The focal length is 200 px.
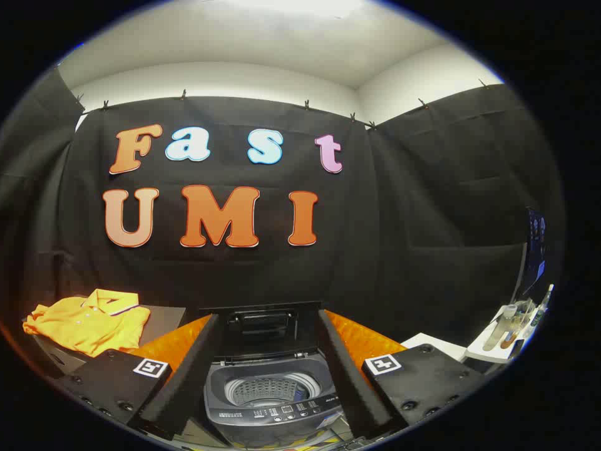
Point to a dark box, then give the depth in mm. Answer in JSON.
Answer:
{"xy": [164, 318], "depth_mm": 366}

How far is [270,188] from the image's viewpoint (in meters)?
1.042

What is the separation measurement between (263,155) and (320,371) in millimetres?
1164

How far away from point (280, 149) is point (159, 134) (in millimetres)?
725

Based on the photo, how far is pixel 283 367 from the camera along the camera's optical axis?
509 millimetres

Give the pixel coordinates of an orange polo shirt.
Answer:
(91, 323)

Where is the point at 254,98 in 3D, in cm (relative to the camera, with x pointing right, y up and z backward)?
(-28.1, 104.2, -116.9)

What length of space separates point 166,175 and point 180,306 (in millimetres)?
776

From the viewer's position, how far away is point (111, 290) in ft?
2.255

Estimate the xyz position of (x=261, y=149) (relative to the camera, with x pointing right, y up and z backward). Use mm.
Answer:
(-206, 493, -1067)

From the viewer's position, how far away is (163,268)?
2.660 ft

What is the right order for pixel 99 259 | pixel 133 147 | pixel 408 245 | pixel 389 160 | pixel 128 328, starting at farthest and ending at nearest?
pixel 389 160 > pixel 408 245 > pixel 133 147 > pixel 99 259 > pixel 128 328

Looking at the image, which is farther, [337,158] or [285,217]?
[337,158]

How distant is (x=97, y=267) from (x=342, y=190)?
152.2 centimetres

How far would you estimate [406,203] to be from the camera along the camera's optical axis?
1193 millimetres

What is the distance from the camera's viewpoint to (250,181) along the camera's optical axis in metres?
1.007

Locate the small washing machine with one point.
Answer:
(270, 394)

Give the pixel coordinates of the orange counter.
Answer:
(364, 341)

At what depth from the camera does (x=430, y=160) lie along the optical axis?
3.473ft

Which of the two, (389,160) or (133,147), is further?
(389,160)

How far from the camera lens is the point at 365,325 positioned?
1.227 metres
